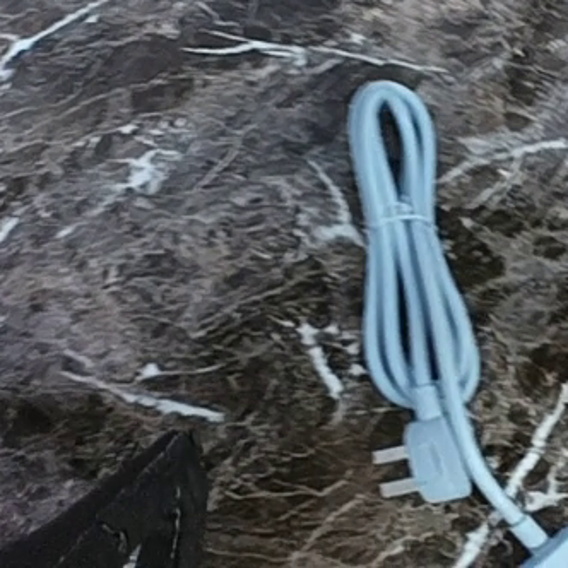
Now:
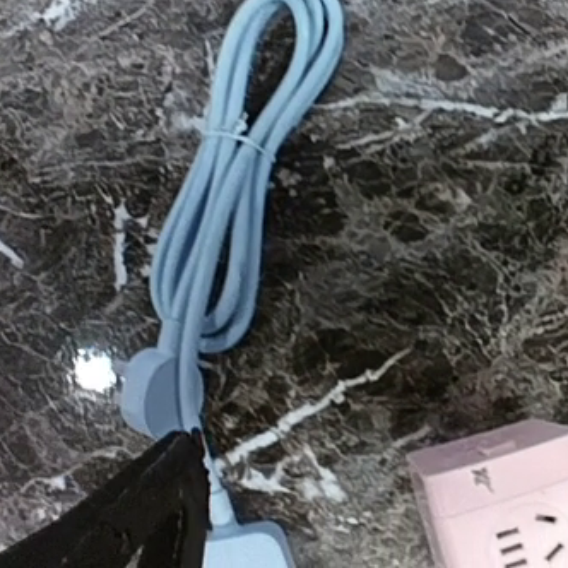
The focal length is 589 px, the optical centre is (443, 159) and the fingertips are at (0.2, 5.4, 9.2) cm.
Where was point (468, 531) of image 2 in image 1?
out of view
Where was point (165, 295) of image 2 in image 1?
[398, 372]
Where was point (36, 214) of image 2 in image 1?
[216, 365]
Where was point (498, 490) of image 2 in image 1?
out of view
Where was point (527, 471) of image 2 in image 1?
out of view
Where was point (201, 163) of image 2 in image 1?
[380, 249]
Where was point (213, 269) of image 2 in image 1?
[446, 323]
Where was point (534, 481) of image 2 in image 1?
out of view
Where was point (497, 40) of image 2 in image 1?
[537, 89]
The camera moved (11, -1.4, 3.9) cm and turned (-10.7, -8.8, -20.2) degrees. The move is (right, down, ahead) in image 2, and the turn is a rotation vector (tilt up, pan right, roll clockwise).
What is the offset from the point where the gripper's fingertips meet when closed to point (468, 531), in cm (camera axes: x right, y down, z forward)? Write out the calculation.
Same point in image 1: out of view, so can't triangulate
Estimated depth ≈ 16.9 cm
Right of the camera ≈ 0.8 cm
Down from the camera ≈ 12.4 cm
From the fingertips = (right, down, depth) − fingertips = (0.8, 12.4, 16.9) − (0.2, 5.4, 9.2) = (0.6, 7.0, 7.7) cm
Between the fingers? no
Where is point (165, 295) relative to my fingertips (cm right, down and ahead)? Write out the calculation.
Same point in image 1: (398, 372)
Lens distortion: too large to triangulate
Estimated depth ≈ 21.8 cm
Right of the camera ≈ -11.4 cm
Down from the camera ≈ 5.5 cm
From the fingertips = (right, down, depth) − fingertips = (-11.4, 5.5, 21.8) − (0.2, 5.4, 9.2) = (-11.6, 0.1, 12.6) cm
Between the fingers? no
